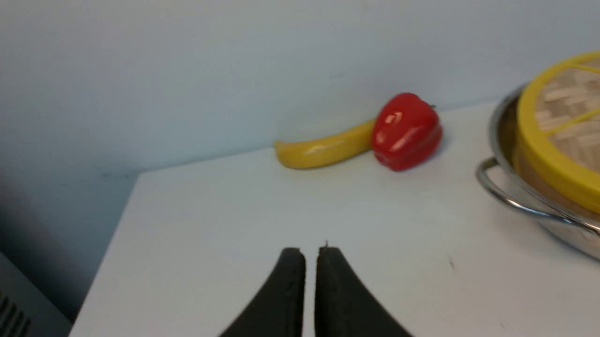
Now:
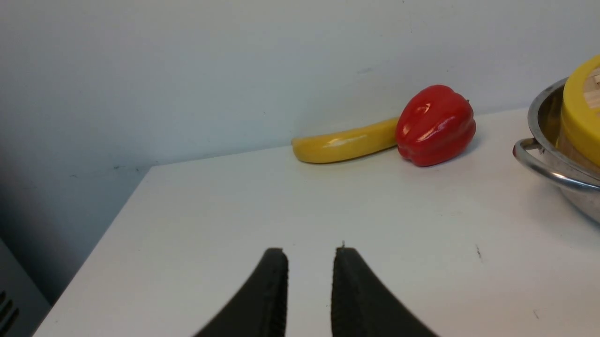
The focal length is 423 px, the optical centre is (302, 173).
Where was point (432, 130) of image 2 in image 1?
[403, 138]
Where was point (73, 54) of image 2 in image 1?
[52, 76]
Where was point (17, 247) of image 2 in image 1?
[14, 253]
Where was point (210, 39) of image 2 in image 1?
[188, 55]
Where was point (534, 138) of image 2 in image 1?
[494, 158]
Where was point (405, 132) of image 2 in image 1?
[379, 140]
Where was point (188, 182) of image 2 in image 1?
[178, 191]
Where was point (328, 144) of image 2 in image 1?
[309, 151]
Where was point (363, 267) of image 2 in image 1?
on the gripper
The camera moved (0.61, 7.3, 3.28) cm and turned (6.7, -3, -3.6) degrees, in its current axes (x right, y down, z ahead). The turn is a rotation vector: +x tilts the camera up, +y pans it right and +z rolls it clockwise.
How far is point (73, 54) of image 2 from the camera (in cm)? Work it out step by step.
Same point in image 1: (52, 76)
Lens distortion: small
Corrected for the turn = (52, 76) rotated by (-6.7, 3, 3.6) degrees = (91, 115)
Disparity in y = 115 - 54 = 61 px
Pixels from centre = 115 - 173 = -58 px
Depth = (focal length × move down - pixels from centre × move ahead) / disparity = (423 × 7.3 - (-58) × 3.28) / 61 = (3087.9 - (-190.24)) / 61 = 3278.14 / 61 = 53.7 cm
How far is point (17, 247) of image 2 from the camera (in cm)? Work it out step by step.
Same point in image 1: (14, 253)
Lens distortion: small
Corrected for the turn = (14, 253) rotated by (-6.7, 3, 3.6) degrees = (32, 284)
Disparity in y = 284 - 247 = 37 px
Pixels from centre = 284 - 173 = 111 px
Depth = (focal length × move down - pixels from centre × move ahead) / disparity = (423 × 7.3 - 111 × 3.28) / 37 = (3087.9 - 364.08) / 37 = 2723.82 / 37 = 73.6 cm
